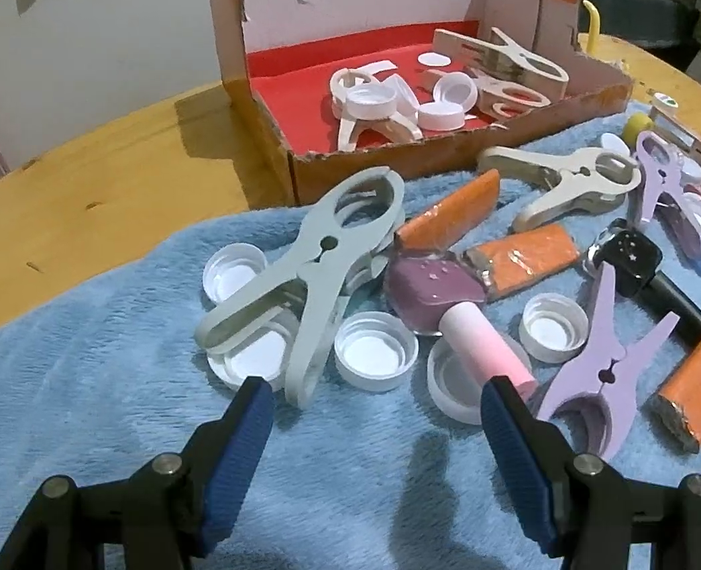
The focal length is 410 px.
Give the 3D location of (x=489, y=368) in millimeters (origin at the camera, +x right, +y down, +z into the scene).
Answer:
(47, 29, 133)

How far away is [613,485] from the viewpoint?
6.3 centimetres

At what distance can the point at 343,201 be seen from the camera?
0.600 feet

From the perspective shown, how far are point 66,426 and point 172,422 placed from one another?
0.175ft

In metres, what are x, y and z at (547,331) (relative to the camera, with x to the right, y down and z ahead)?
(0.084, 0.020, 0.160)

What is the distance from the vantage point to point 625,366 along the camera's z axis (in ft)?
0.442

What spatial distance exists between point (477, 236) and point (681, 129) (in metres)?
0.230

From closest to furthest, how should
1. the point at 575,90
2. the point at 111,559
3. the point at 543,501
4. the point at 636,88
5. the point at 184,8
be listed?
the point at 543,501 → the point at 111,559 → the point at 575,90 → the point at 636,88 → the point at 184,8

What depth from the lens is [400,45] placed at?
0.359 meters

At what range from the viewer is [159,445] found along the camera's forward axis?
135 mm

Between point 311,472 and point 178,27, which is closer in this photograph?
point 311,472

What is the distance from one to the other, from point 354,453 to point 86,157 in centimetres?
33.4

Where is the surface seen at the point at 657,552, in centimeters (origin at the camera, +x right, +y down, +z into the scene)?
(6.2, 5.7, 5.4)

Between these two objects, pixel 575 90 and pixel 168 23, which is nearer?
pixel 575 90

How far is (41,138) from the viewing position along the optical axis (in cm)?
92.1

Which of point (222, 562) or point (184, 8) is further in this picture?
point (184, 8)

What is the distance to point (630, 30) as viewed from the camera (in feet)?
2.588

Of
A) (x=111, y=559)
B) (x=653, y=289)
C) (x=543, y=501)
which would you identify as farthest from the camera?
(x=653, y=289)

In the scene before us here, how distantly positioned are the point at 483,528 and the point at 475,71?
31.9 centimetres

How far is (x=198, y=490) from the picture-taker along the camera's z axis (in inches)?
2.79

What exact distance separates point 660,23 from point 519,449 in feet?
4.781

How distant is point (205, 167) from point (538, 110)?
0.219 meters

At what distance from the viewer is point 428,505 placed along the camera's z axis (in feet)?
0.414
